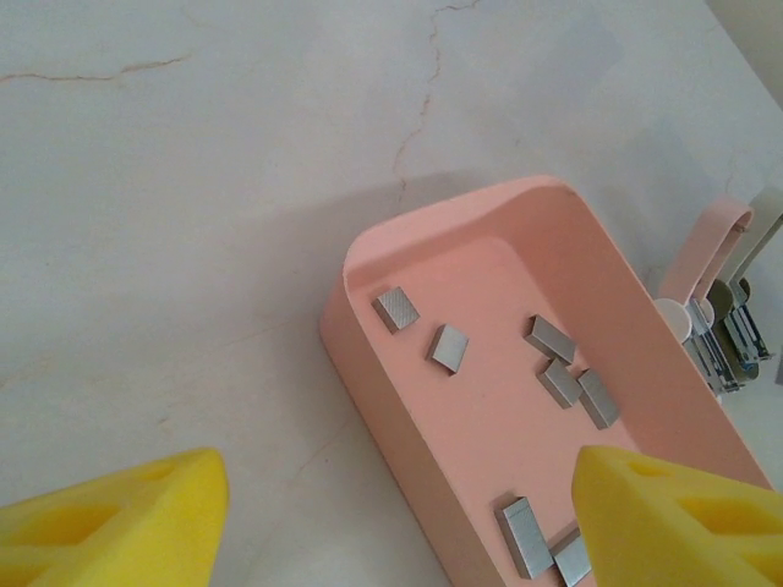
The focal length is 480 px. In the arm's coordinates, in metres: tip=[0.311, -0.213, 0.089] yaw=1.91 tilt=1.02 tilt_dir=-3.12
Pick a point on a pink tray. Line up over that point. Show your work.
Pink tray: at (485, 259)
Spot straight below the gripper: (293, 503)
Gap right in the image ≈ 0.083 m
Gap up in the image ≈ 0.111 m
Image right, in the arm's axes = (cos(yaw), sin(yaw)) = (cos(1.91), sin(1.91)) = (-0.333, 0.943)
Image up, in the arm's axes = (-sin(yaw), cos(yaw)) = (-0.943, -0.333)
Move = gap right × image right + gap up × image up = 0.083 × (-0.333, 0.943) + 0.111 × (-0.943, -0.333) = (-0.132, 0.041) m
New position = tip + move = (0.311, -0.213) + (-0.132, 0.041) = (0.179, -0.172) m
Length of the move = √((-0.132)² + 0.041²) = 0.138 m
Lined up already (within 0.02 m)? 0.138 ≥ 0.02, so no
